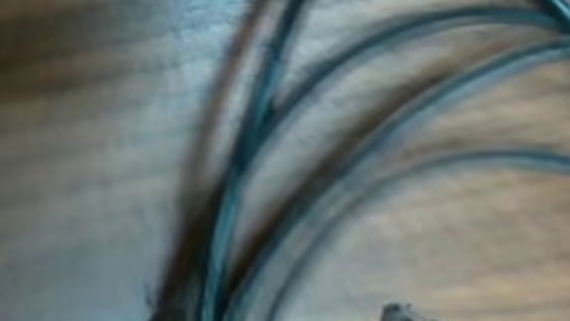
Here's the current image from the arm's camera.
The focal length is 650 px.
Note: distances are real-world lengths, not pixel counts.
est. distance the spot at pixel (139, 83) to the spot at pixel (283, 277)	2 inches
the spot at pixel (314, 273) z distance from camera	6 inches
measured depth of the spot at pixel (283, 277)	6 inches
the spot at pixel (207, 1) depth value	5 inches
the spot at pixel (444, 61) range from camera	6 inches
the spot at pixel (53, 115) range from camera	5 inches
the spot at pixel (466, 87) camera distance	6 inches
